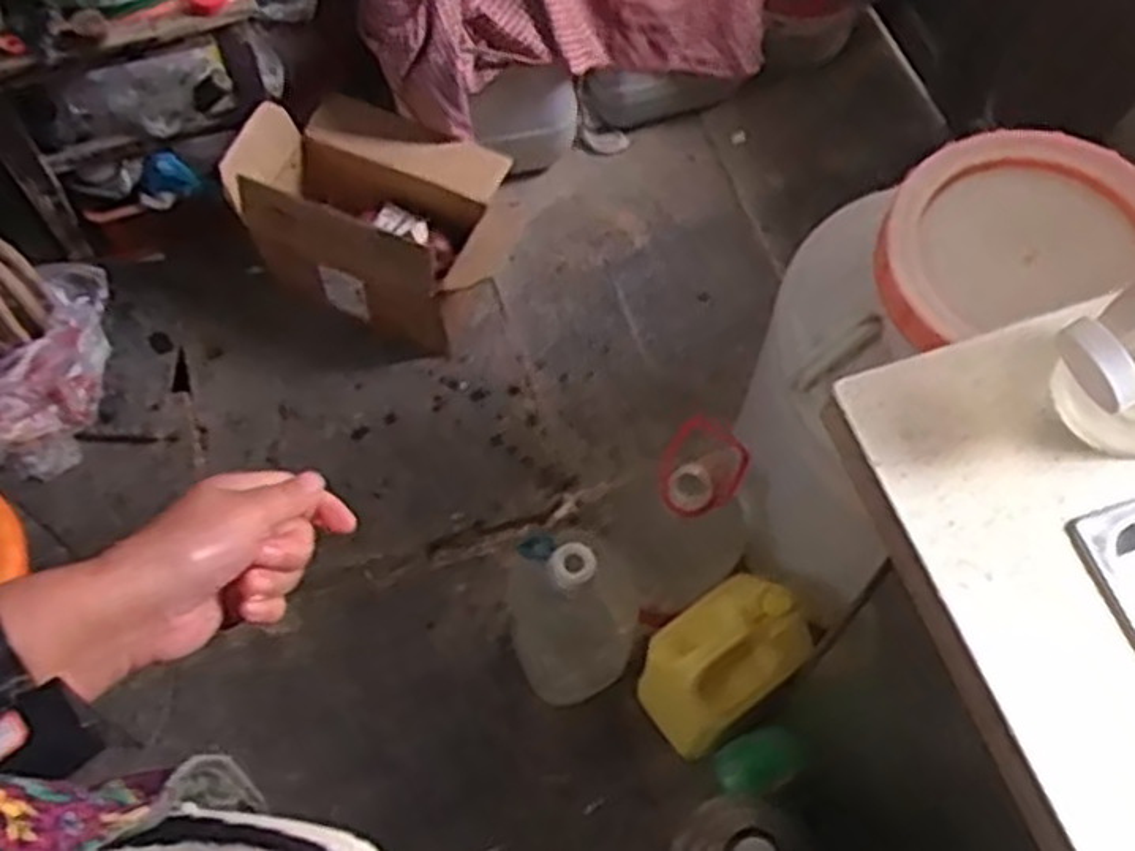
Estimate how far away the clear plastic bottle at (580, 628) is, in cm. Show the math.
Edges: (570, 530), (570, 706)
Real size ≈ 21.6 cm
Size in pixels = 706 − 530 = 176 px
Focal length ≈ 1060 px
Depth = focal length × real size / size in pixels = 1060 × 21.6 / 176 = 130.1 cm
